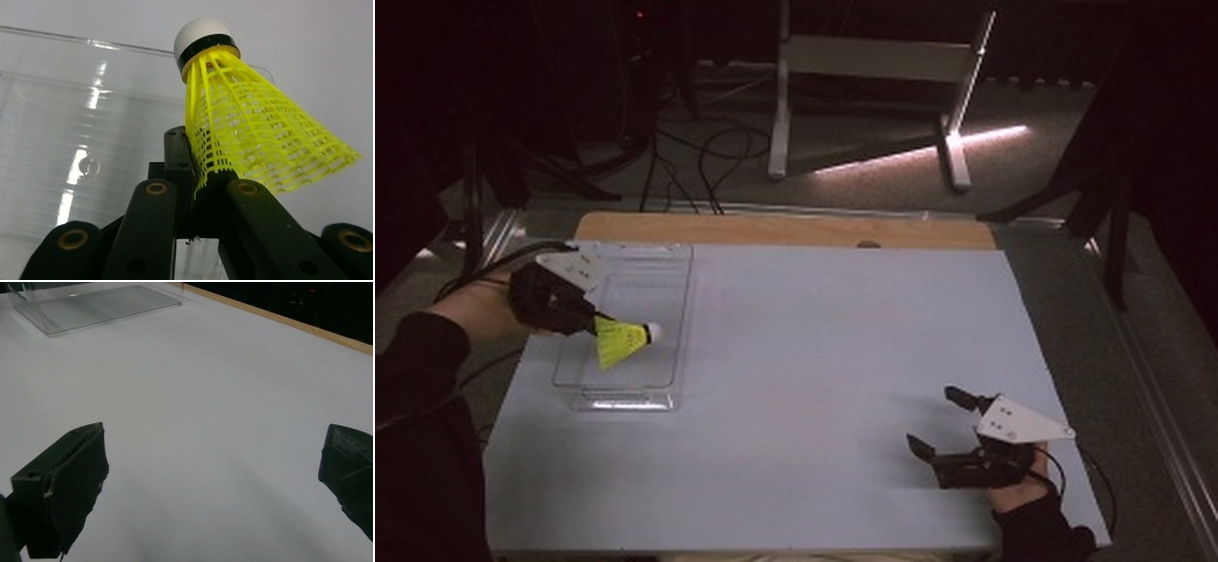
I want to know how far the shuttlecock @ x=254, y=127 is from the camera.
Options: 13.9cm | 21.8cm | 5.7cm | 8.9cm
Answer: 8.9cm
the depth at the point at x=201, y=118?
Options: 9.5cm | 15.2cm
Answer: 9.5cm
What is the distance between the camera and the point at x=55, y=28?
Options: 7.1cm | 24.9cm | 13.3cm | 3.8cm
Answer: 24.9cm
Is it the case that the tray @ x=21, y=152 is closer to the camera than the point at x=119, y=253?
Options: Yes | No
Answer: No
